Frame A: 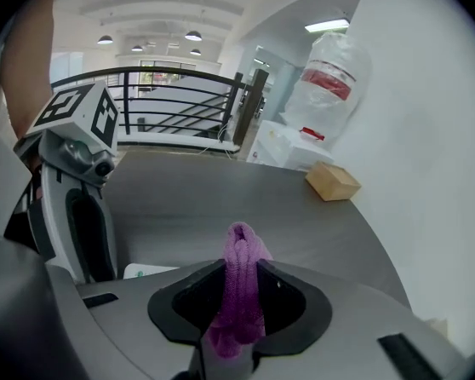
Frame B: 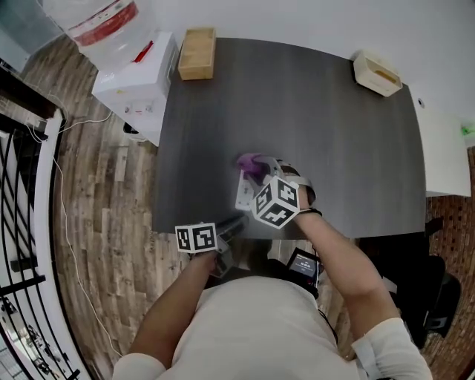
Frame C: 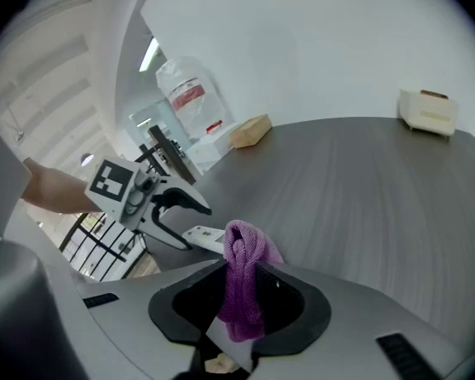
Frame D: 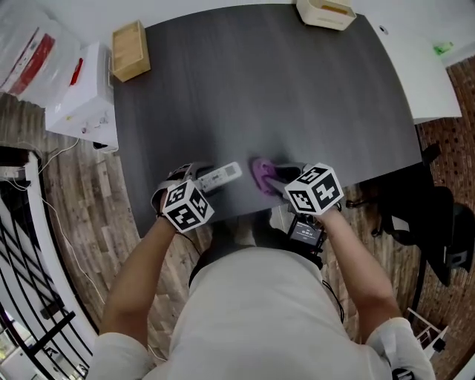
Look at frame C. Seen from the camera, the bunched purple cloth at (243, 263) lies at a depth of 95 mm.
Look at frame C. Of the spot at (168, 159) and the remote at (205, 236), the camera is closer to the remote at (205, 236).
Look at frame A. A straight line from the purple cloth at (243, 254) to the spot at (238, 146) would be 2130 mm long.
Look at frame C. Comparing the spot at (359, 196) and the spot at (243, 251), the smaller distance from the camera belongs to the spot at (243, 251).
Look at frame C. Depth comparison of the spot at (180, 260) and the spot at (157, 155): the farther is the spot at (157, 155).
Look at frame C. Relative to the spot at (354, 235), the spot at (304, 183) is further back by 120 mm.
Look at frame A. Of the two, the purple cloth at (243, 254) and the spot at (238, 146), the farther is the spot at (238, 146).
